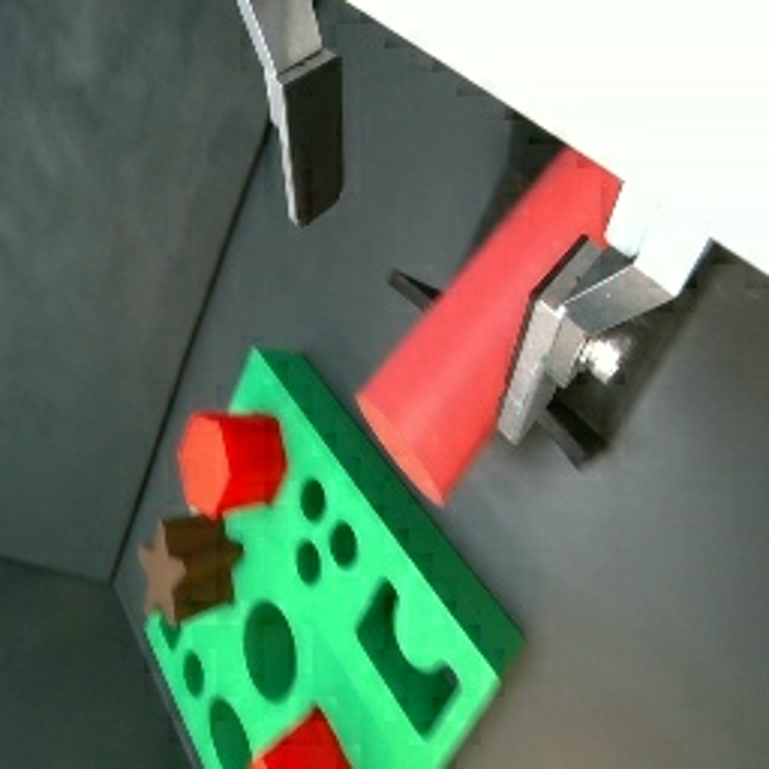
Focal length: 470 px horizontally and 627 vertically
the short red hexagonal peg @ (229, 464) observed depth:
28.4cm
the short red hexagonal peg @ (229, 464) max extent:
6.7cm
